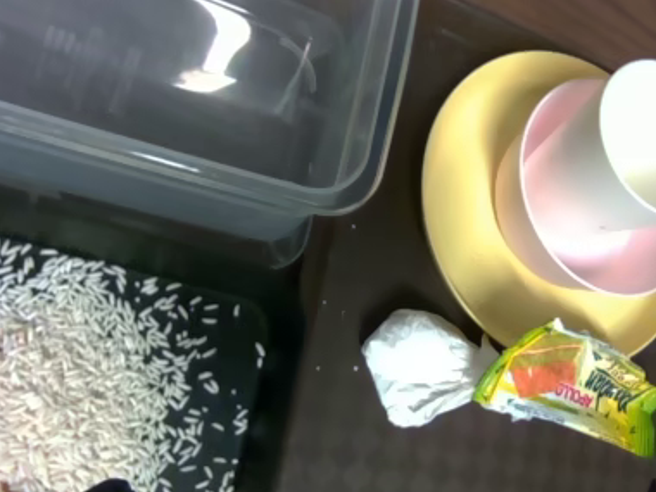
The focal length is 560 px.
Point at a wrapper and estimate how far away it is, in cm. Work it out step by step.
Pixel: (574, 385)
Edges: (562, 426), (590, 335)
Apparent size = √((590 - 562)² + (426 - 335)²) = 95 px
Real size ≈ 4.9 cm
Distance = focal length × real size / apparent size = 560 × 4.9 / 95 = 28.9 cm
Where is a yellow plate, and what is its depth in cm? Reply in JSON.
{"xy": [473, 256], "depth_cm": 31.1}
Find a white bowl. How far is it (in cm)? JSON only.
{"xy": [592, 247], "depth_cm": 31.5}
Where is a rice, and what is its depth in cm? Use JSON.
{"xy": [25, 394], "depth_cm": 22.9}
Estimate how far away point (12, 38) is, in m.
0.244
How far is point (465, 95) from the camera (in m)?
0.312
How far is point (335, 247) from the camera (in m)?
0.286
